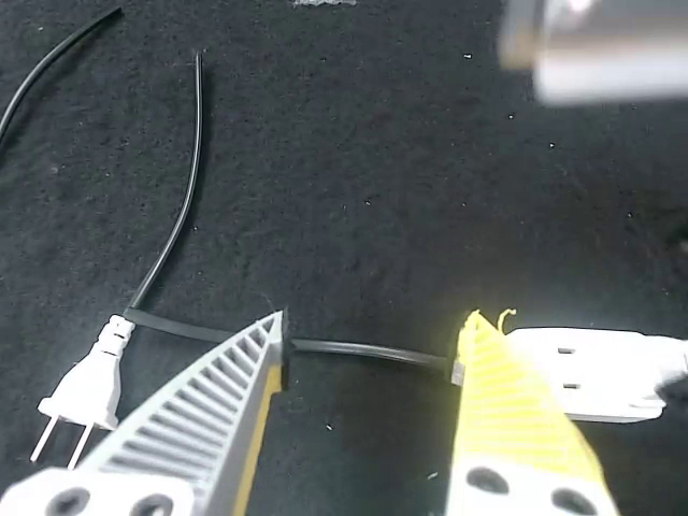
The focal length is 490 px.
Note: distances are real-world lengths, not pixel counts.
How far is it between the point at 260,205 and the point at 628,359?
14.6 centimetres

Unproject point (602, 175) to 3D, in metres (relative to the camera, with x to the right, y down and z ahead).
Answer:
(0.122, -0.033, 0.221)

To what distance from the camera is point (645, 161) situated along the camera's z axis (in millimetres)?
225

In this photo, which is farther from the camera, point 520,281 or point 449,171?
point 449,171

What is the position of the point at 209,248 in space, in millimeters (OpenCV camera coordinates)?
(-50, 0, 200)

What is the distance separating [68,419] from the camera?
0.165m

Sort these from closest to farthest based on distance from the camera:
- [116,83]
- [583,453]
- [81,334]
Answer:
[583,453] < [81,334] < [116,83]

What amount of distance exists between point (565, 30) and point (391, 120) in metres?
0.112

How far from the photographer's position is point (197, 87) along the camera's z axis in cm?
23.1

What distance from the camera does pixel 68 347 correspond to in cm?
18.1

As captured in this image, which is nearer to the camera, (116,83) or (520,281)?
(520,281)

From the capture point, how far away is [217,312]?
0.620ft

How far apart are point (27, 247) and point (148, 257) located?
0.049m

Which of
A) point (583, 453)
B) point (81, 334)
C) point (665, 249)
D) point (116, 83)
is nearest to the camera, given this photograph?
point (583, 453)

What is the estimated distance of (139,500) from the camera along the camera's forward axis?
6.9 centimetres

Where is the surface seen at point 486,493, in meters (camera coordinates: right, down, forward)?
(0.022, 0.034, 0.069)

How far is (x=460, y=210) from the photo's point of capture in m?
0.212

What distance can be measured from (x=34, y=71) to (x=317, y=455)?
0.694 ft

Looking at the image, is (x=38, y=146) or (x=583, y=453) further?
(x=38, y=146)

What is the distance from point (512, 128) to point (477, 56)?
1.82 inches

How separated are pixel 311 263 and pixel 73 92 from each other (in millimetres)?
142

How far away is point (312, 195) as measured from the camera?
8.37 inches

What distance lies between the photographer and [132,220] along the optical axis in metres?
0.204
